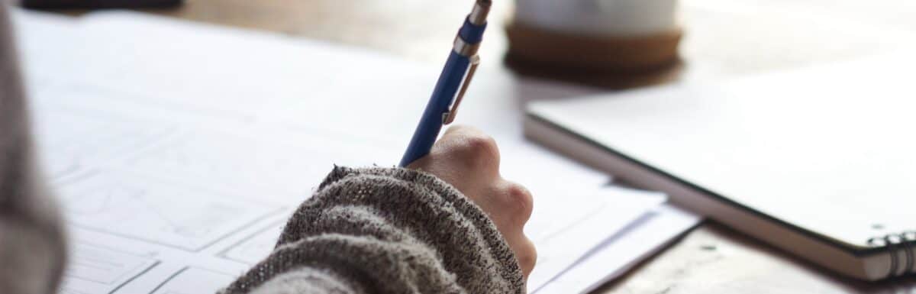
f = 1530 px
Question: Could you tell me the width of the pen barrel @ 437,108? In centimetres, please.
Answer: roughly 0.9cm

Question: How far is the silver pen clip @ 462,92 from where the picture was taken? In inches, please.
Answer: I'd estimate 26.8in.

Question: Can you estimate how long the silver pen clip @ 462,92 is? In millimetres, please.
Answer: 34mm or so.

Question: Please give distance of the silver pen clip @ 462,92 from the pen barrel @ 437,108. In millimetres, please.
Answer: 13mm or so.

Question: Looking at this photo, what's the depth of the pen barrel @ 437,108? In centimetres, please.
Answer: Looks like 68.1cm.

